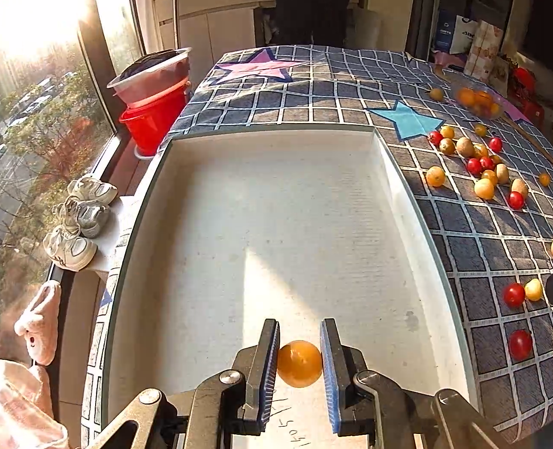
Judging by eye, pixel (279, 387) is 13.4 cm from the camera.
The depth at pixel (246, 53) is 53.7 cm.
The distance between the lens and pixel (281, 446) is 11.1 cm.
In this photo, of pixel (248, 298) and pixel (314, 73), the more distant one is pixel (314, 73).
The estimated distance from pixel (246, 53) to pixel (314, 73) is 21.0 cm.
In this image, the depth of pixel (515, 343) is roughly 12.2 cm.
